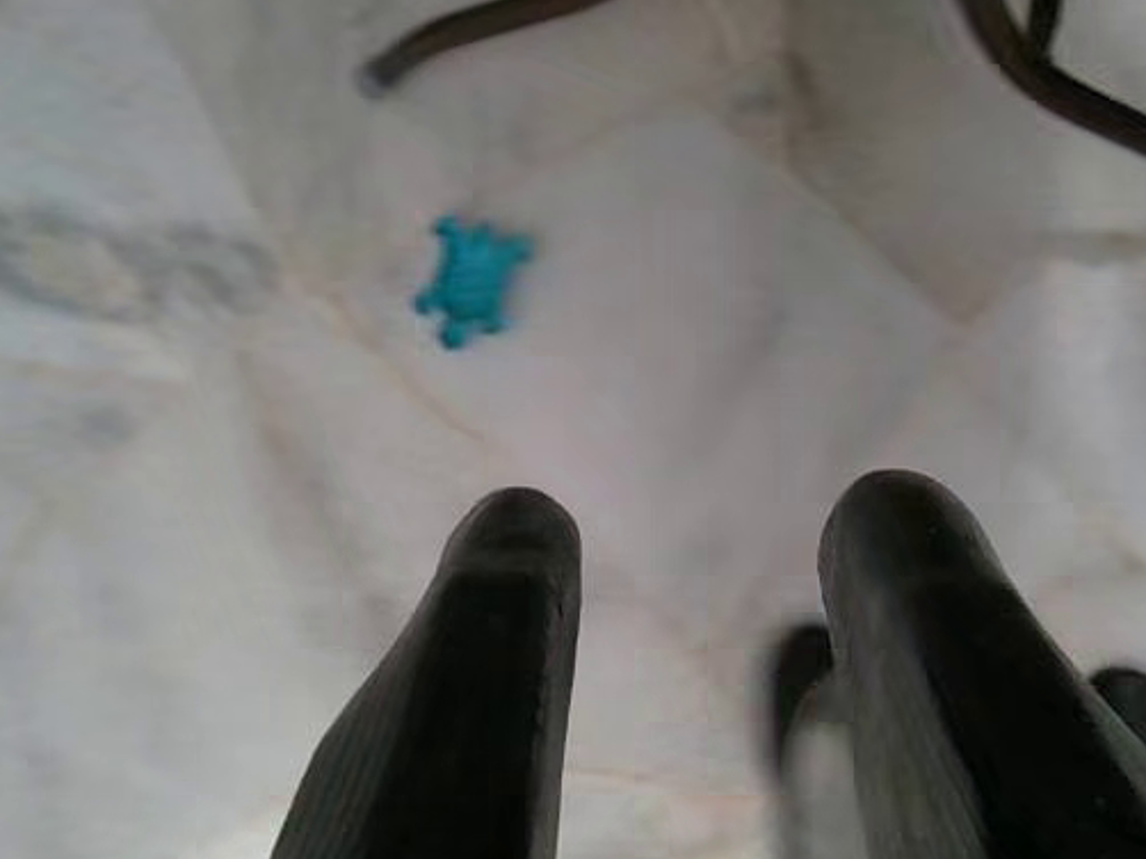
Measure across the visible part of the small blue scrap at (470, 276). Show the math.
True size ≈ 8.8 cm
Edges: (447, 345), (488, 224)
Apparent size = √((488 - 447)² + (345 - 224)²) = 128 px
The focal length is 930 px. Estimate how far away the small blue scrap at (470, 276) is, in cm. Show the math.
Depth = focal length × true size / apparent size = 930 × 8.8 / 128 = 63.9 cm
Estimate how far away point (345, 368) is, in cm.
65.0
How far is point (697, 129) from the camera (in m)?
0.65
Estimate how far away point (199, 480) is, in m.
0.66
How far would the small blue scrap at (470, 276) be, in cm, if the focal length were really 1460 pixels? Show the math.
Depth = focal length × true size / apparent size = 1460 × 8.8 / 128 = 100.4 cm
